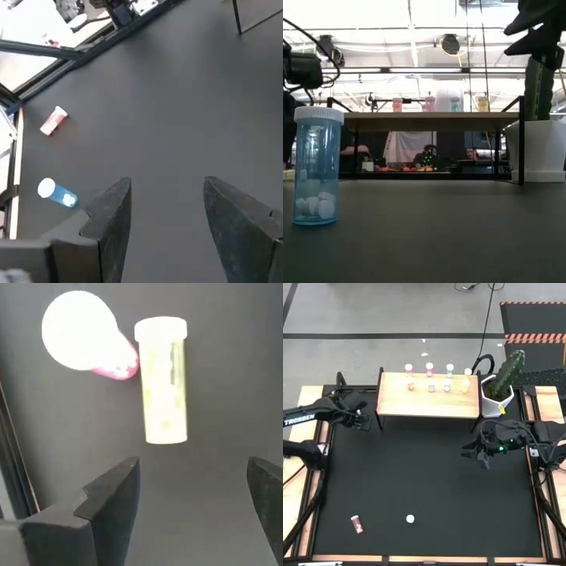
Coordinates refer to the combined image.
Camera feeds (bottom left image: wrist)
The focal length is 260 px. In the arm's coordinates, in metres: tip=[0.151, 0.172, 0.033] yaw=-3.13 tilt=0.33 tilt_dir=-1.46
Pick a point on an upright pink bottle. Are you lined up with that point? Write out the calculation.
Upright pink bottle: pixel (85, 344)
Spot straight below the gripper: (189, 457)
Error right in the picture ~ -0.037 m
Error up in the picture ~ 0.047 m
Picture right, in the arm's axes = (cos(yaw), sin(yaw)) = (cos(-3.13), sin(-3.13)) = (-1.000, -0.012)
Picture up, in the arm's axes = (-sin(yaw), cos(yaw)) = (0.012, -1.000)
Move = error right * picture right + error up * picture up = -0.037 * (-1.000, -0.012) + 0.047 * (0.012, -1.000) = (0.038, -0.047) m
Goal = tip + move = (0.151, 0.172) + (0.038, -0.047) = (0.189, 0.125) m
Length of the move = sqrt(0.038**2 + (-0.047)**2) = 0.060 m
Lined up (within 0.02 m)? 0.060 >= 0.02, so no
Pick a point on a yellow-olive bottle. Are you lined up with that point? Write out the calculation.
Yellow-olive bottle: pixel (163, 380)
Spot straight below the gripper: (189, 457)
Error right in the picture ~ -0.014 m
Error up in the picture ~ 0.042 m
Picture right, in the arm's axes = (cos(yaw), sin(yaw)) = (cos(-3.13), sin(-3.13)) = (-1.000, -0.012)
Picture up, in the arm's axes = (-sin(yaw), cos(yaw)) = (0.012, -1.000)
Move = error right * picture right + error up * picture up = -0.014 * (-1.000, -0.012) + 0.042 * (0.012, -1.000) = (0.015, -0.042) m
Goal = tip + move = (0.151, 0.172) + (0.015, -0.042) = (0.166, 0.130) m
Length of the move = sqrt(0.015**2 + (-0.042)**2) = 0.045 m
Lined up (within 0.02 m)? 0.045 >= 0.02, so no
